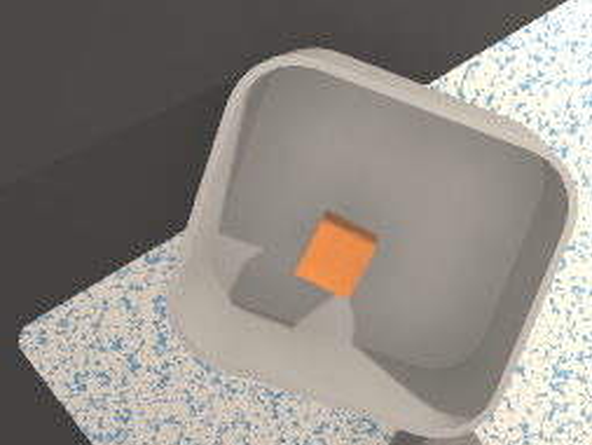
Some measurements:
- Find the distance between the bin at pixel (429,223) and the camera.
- About 0.495m.
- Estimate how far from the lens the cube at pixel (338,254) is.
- About 0.473m.
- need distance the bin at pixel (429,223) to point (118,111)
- About 0.171m.
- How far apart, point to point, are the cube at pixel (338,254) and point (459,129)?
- About 0.091m.
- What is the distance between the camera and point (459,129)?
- About 0.482m.
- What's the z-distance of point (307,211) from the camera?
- About 0.501m.
